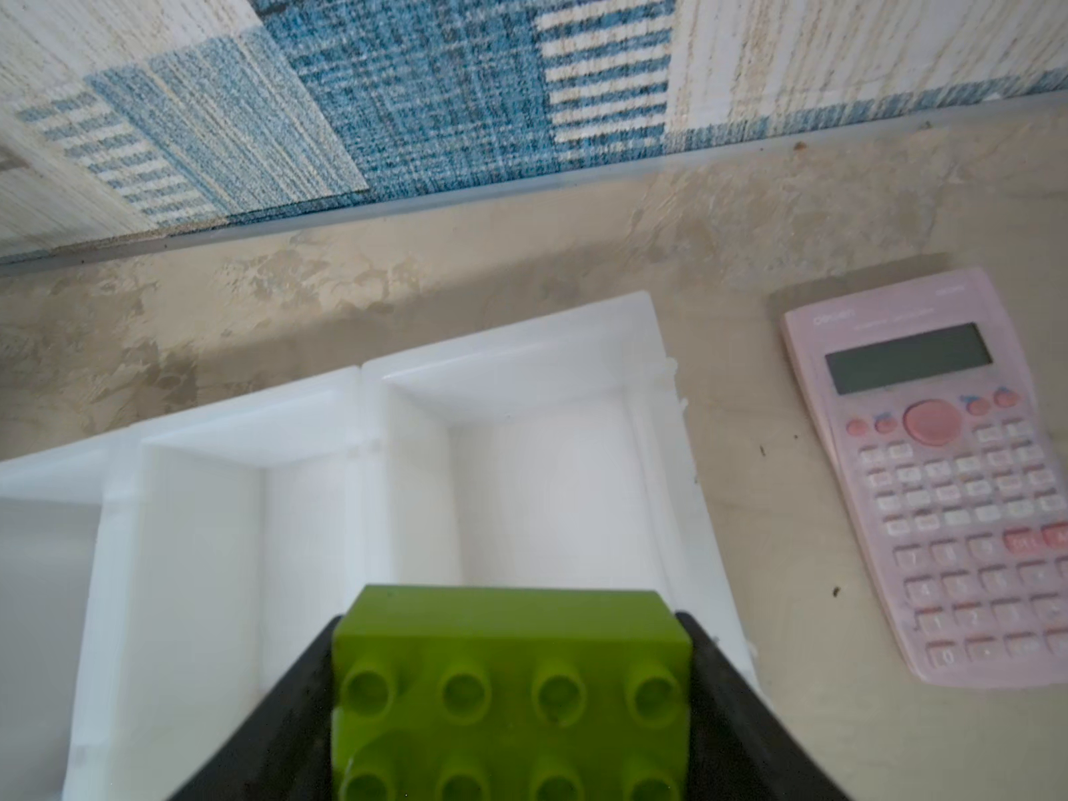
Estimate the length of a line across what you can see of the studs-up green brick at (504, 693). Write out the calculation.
True size: about 5.1 cm
Opposite edges: (336, 693), (687, 693)
Size in pixels = 687 - 336 = 351 px
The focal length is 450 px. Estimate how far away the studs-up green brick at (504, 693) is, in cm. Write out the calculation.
Distance from the camera = focal length * true size / size in pixels = 450 * 5.1 / 351 = 6.5 cm
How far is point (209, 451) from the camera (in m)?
0.229
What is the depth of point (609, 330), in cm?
17.0
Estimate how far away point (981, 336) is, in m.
0.194
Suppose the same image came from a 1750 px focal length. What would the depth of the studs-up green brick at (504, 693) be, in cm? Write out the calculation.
Distance from the camera = focal length * true size / size in pixels = 1750 * 5.1 / 351 = 25.4 cm
